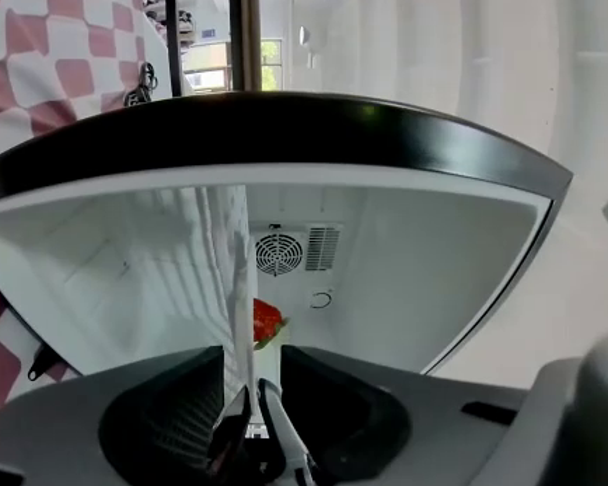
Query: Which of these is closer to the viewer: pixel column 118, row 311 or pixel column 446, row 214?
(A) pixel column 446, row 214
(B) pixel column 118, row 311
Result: A
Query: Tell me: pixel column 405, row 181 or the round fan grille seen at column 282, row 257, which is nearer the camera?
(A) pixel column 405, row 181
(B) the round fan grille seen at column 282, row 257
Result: A
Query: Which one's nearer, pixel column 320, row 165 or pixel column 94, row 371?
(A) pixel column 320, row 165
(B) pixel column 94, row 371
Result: A
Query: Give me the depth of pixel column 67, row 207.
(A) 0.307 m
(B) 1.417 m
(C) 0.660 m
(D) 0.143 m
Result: D
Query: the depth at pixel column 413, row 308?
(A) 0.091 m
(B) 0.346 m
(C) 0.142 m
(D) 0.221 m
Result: D
